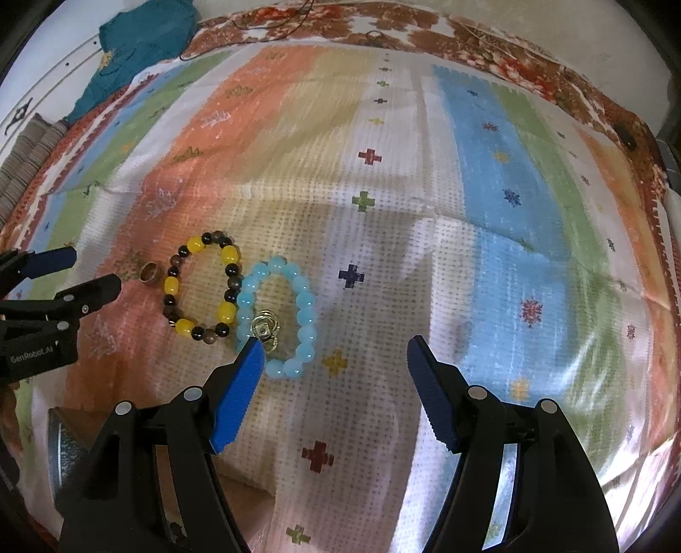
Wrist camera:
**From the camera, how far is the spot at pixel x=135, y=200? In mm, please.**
198mm.

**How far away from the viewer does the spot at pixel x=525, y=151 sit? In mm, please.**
237mm.

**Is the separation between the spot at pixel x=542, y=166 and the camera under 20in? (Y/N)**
Y.

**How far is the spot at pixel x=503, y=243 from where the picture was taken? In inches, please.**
6.8in.

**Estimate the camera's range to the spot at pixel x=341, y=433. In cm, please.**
12.8cm.

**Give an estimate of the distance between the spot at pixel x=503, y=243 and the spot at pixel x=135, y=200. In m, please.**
0.339m.

